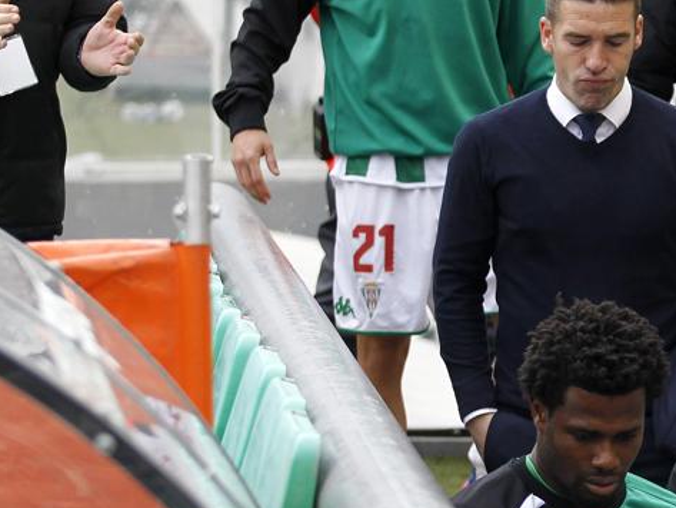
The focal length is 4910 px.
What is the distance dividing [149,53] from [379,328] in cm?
708

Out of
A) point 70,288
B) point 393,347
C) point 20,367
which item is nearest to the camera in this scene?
point 20,367

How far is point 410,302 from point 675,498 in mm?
3788

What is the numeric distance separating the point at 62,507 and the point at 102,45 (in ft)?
15.4

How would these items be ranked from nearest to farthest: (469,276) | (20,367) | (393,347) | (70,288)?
(20,367) → (70,288) → (469,276) → (393,347)

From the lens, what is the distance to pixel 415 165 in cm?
1117

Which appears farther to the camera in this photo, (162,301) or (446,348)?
(446,348)

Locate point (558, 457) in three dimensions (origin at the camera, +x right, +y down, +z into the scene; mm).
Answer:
(319, 295, 7124)

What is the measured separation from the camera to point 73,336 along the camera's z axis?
17.1ft

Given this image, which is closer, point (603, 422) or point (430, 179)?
point (603, 422)

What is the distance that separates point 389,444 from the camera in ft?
18.5

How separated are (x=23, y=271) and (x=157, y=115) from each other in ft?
42.1

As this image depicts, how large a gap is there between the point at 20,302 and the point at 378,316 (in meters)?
6.13

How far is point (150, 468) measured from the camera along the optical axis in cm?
476

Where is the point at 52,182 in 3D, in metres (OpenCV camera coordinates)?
(-0.61, -0.15, 10.56)

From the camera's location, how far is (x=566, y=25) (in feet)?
30.9

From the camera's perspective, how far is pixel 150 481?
4.78 metres

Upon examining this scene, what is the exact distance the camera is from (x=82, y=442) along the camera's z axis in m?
4.89

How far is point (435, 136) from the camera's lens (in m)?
11.1

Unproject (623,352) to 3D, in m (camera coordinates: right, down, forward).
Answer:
(0.42, 0.15, 7.22)

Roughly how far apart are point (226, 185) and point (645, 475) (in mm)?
1653

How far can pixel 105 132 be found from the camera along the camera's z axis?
60.4 feet

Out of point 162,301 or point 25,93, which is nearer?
point 162,301
